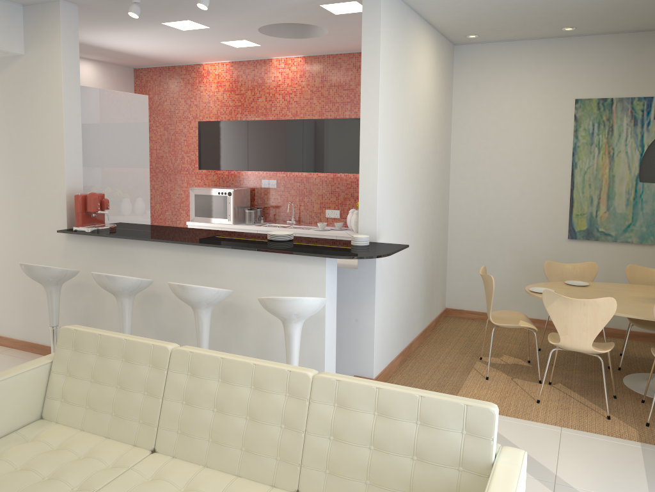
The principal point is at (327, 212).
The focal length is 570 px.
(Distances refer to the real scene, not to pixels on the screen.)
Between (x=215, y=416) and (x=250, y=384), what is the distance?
230 millimetres

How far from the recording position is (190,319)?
4534 millimetres

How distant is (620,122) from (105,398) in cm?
545

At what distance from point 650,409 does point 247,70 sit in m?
6.03

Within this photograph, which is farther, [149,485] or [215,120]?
[215,120]

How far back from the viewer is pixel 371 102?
4.41 metres

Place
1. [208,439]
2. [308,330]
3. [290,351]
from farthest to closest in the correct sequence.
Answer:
[308,330], [290,351], [208,439]

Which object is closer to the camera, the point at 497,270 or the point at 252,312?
the point at 252,312

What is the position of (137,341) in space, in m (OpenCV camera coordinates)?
(-0.97, 0.66, 2.90)

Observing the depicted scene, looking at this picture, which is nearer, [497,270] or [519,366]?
[519,366]

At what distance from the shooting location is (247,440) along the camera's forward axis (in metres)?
2.54

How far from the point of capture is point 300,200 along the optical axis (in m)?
7.55

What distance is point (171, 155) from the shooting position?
27.6 ft

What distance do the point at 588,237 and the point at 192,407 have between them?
4879 mm

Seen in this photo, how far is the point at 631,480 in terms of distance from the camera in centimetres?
334

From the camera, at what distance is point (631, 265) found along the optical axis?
5.40 meters

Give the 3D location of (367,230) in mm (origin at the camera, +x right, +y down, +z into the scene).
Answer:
(318, 146, 4506)

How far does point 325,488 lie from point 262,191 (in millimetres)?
5688

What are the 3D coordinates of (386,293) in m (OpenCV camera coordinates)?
(0.50, 0.68, 4.77)

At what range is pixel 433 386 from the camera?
4.70 metres

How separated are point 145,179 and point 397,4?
10.7ft

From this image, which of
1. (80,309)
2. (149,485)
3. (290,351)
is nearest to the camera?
(149,485)

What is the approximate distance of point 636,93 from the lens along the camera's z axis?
19.0 feet
